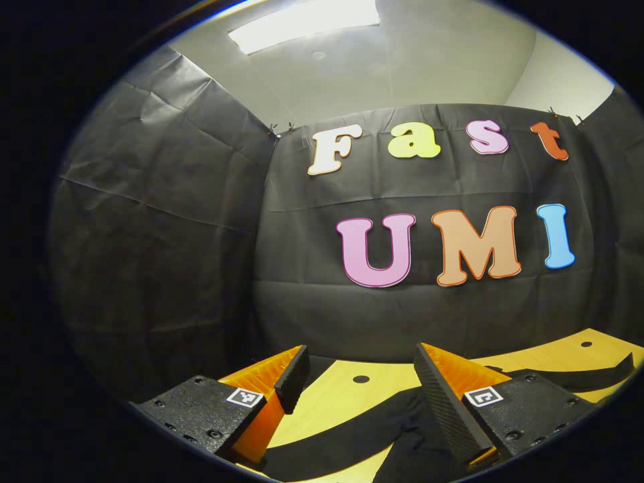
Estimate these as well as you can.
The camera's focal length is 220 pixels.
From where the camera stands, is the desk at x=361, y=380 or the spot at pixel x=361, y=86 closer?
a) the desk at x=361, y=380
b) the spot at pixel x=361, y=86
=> a) the desk at x=361, y=380
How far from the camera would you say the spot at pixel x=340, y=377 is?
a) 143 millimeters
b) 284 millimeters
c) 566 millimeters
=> c) 566 millimeters
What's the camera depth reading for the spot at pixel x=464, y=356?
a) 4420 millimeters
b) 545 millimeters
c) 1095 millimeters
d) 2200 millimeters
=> b) 545 millimeters
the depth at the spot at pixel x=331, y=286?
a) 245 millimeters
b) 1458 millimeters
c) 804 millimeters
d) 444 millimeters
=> c) 804 millimeters
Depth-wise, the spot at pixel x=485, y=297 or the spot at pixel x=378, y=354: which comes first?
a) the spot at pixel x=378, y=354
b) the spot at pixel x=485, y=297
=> b) the spot at pixel x=485, y=297
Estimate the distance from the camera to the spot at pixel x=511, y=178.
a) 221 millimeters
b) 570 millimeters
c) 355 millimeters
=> b) 570 millimeters
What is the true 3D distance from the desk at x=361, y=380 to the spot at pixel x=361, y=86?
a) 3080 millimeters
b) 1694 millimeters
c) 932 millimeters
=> b) 1694 millimeters
